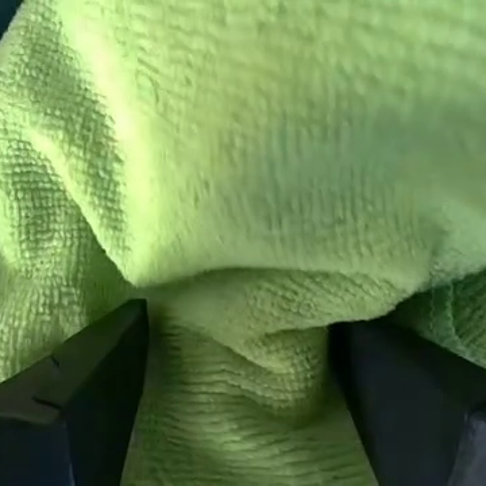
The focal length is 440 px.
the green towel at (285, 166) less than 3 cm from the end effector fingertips no
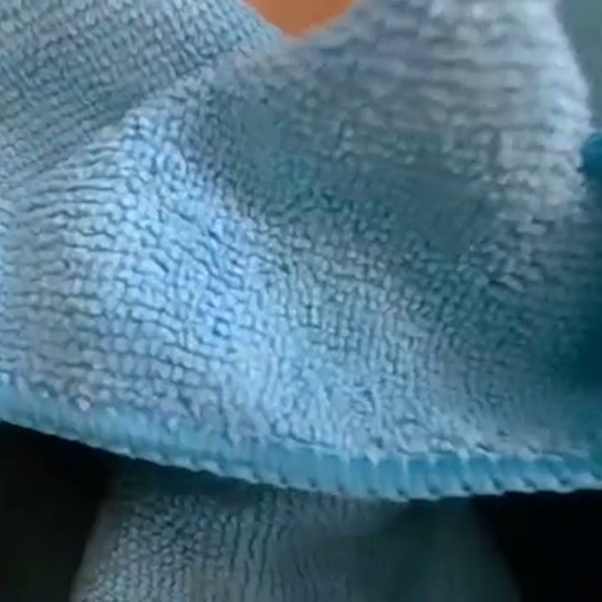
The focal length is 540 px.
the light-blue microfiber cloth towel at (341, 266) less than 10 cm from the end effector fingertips yes
